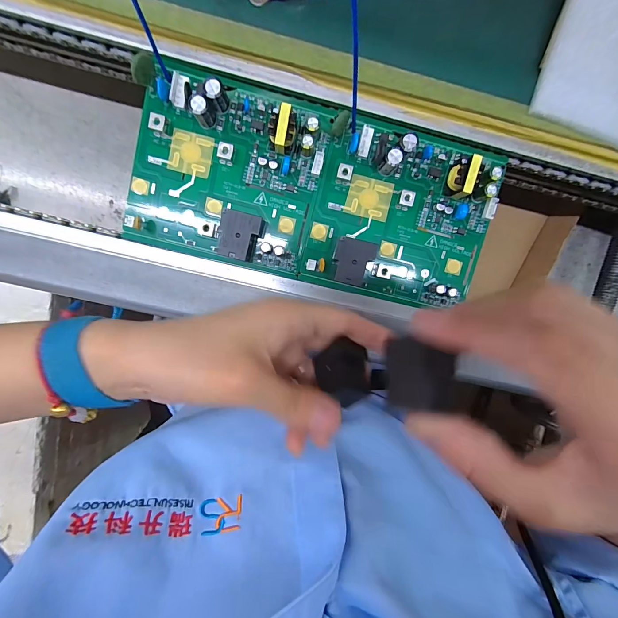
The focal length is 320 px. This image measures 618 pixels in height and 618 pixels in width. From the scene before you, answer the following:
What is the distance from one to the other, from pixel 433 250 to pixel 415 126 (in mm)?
90

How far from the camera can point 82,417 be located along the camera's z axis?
0.17 metres

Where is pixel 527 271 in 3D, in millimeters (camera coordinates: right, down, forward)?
(232, -40, 343)

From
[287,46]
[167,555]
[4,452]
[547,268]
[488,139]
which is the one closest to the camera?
[167,555]

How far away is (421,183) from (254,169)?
0.399 ft

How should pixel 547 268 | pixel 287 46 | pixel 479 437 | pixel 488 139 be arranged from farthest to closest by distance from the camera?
pixel 547 268, pixel 488 139, pixel 287 46, pixel 479 437

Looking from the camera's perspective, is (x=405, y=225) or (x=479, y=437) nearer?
(x=479, y=437)

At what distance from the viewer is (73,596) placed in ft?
0.43

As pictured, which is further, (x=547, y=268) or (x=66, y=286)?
(x=547, y=268)

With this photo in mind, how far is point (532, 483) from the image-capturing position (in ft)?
0.39

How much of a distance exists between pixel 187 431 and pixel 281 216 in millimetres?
160

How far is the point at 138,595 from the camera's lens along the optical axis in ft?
0.48

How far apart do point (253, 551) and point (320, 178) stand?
0.760 ft

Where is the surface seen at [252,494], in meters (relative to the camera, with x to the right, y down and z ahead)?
(-0.032, 0.107, 0.185)

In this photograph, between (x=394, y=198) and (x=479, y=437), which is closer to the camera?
(x=479, y=437)

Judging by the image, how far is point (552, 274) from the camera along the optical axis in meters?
0.36

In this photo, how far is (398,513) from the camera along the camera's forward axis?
188 mm

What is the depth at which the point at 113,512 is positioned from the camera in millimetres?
158

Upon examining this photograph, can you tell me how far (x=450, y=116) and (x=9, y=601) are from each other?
0.33 m

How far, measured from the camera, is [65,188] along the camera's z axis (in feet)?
1.07

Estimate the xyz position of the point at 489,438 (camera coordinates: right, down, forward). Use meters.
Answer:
(0.069, 0.049, 0.123)

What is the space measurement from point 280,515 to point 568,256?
391 mm

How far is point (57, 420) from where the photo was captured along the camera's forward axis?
53.1cm
